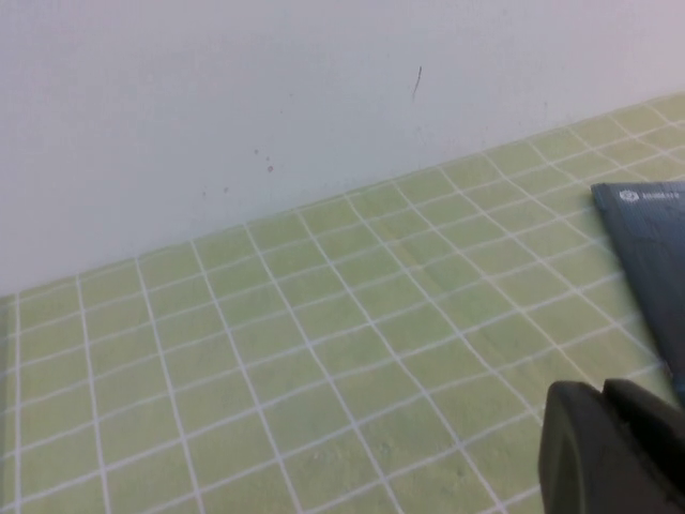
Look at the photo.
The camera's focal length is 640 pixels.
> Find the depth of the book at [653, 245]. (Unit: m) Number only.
0.532
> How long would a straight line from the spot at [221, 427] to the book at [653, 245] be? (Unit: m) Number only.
0.372
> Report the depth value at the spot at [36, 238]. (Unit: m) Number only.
0.533
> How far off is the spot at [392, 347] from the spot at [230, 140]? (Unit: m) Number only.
0.232
